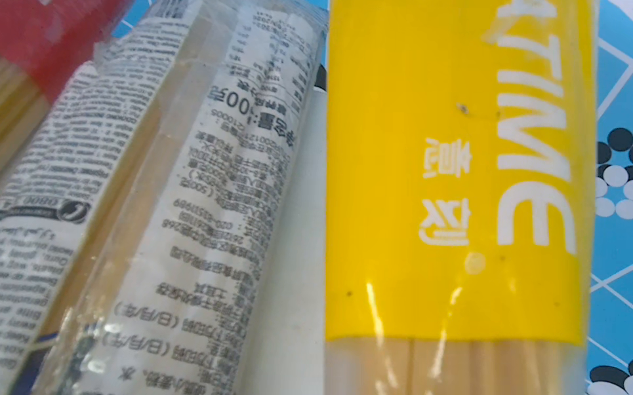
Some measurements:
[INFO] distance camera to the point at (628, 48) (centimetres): 28.1
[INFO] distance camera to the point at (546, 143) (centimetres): 7.3
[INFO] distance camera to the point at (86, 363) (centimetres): 12.2
